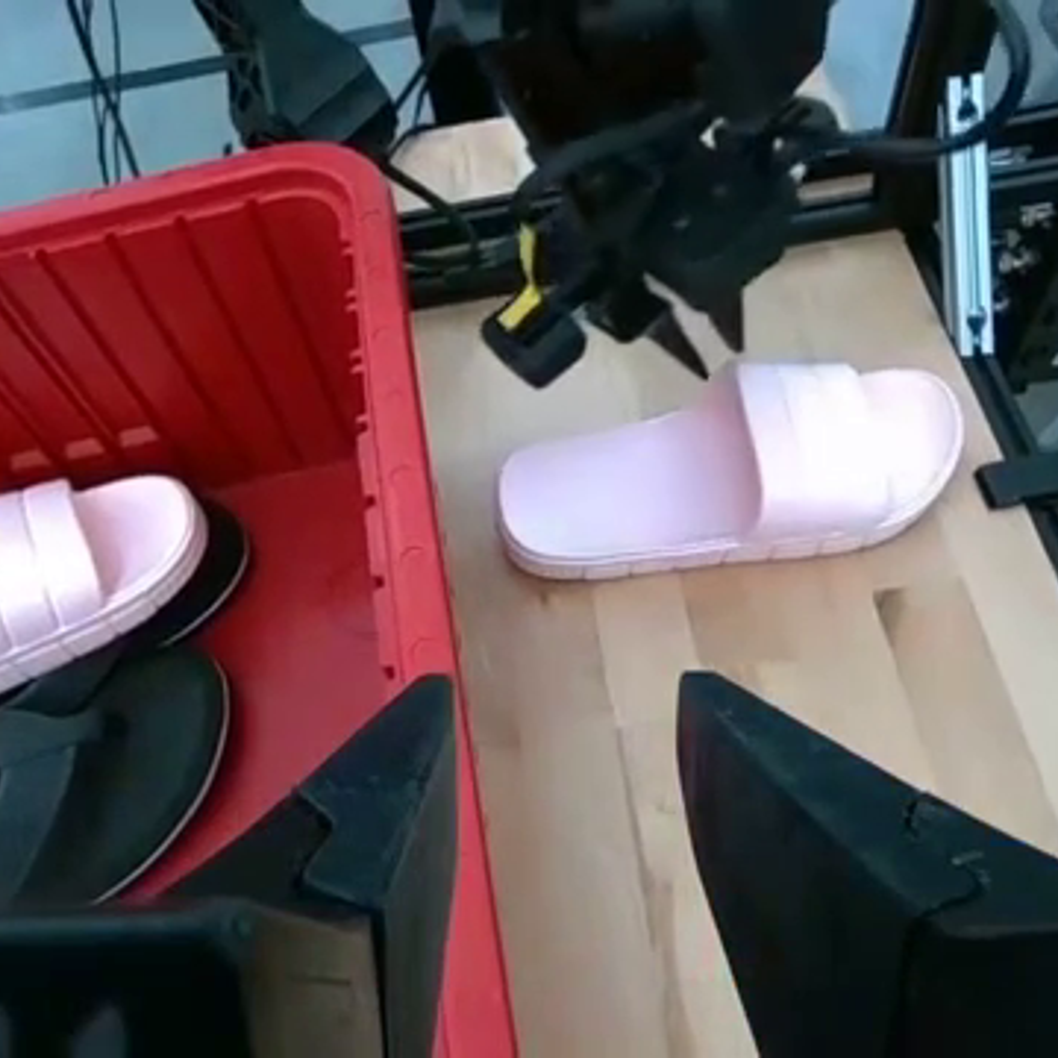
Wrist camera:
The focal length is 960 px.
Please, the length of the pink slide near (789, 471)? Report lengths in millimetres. Approx. 241 millimeters.
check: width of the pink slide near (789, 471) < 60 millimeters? No.
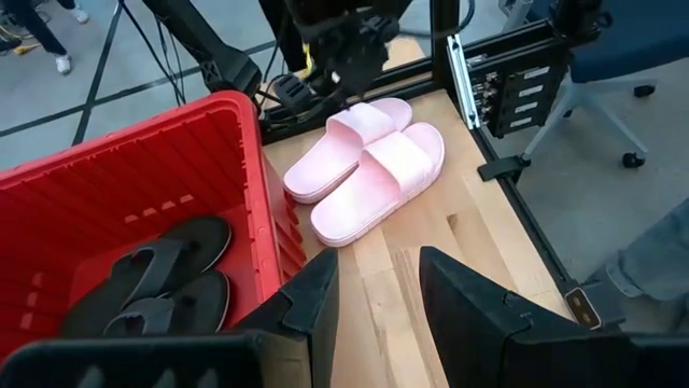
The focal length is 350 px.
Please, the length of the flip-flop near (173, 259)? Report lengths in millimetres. Approx. 289 millimeters.
